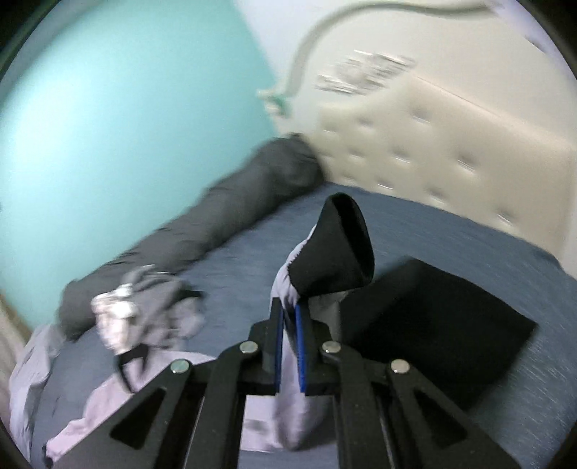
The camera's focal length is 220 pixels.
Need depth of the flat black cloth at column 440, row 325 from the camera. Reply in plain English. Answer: Roughly 23 cm.
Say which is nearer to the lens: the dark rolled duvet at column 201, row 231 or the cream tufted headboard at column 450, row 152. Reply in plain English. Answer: It looks like the cream tufted headboard is nearer.
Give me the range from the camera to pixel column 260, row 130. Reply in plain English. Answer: Somewhere near 110 cm.
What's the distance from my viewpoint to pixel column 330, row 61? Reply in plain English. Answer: Somewhere near 47 cm.
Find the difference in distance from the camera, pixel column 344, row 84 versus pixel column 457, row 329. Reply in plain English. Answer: Depth difference is 28 cm.
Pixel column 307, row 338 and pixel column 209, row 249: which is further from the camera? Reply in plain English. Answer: I'd go with pixel column 209, row 249.
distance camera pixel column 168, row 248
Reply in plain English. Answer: Maybe 90 cm.
